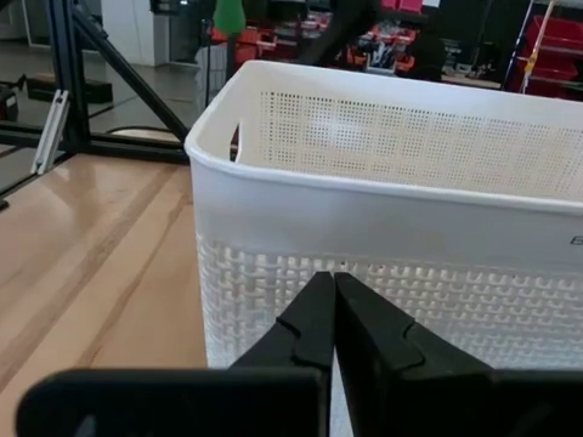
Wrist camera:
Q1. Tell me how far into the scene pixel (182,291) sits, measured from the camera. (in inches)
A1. 15.0 in.

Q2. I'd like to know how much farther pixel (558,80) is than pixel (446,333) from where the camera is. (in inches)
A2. 124.9 in.

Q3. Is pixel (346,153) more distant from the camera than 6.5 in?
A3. Yes.

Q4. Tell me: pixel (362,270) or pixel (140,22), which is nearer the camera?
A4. Pixel (362,270).

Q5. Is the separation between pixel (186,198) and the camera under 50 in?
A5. Yes.

